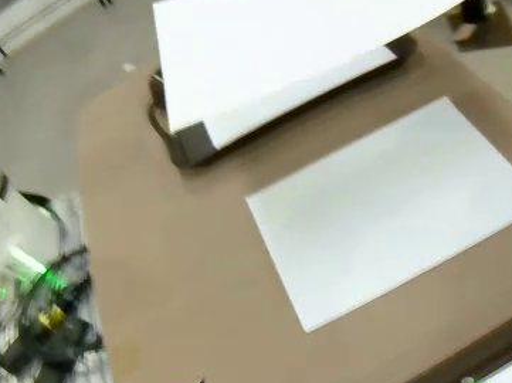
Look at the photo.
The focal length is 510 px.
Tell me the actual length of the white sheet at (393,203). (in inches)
11.5 in
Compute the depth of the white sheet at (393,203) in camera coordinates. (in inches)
22.8 in
